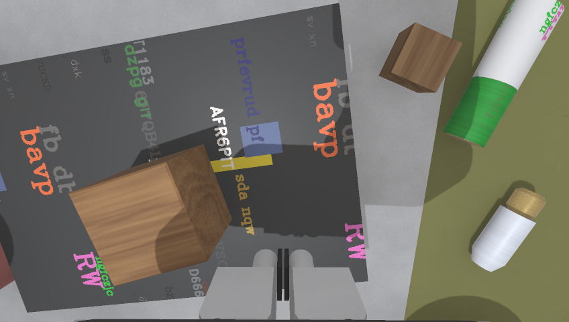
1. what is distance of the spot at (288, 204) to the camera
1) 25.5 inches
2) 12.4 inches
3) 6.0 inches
3) 6.0 inches
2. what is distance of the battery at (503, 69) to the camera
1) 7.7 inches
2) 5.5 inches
2) 5.5 inches
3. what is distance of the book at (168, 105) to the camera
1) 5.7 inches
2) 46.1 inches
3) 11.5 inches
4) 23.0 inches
1) 5.7 inches
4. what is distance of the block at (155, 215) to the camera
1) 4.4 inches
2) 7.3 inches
1) 4.4 inches
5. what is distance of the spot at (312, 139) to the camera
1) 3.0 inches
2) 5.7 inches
2) 5.7 inches
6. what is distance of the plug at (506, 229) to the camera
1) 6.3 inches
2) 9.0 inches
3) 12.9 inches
1) 6.3 inches
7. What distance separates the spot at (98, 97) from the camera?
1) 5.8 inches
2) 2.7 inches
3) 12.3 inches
1) 5.8 inches
